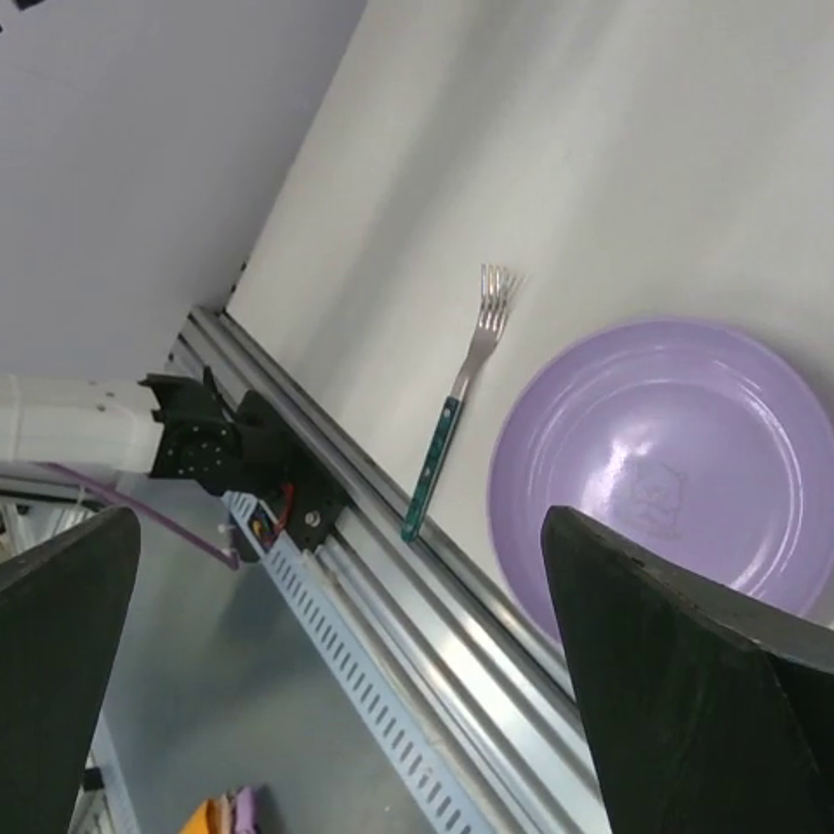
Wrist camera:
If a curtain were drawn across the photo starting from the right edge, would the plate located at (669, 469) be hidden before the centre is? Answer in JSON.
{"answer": "yes"}
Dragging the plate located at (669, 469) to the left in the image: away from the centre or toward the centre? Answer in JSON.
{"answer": "toward the centre"}
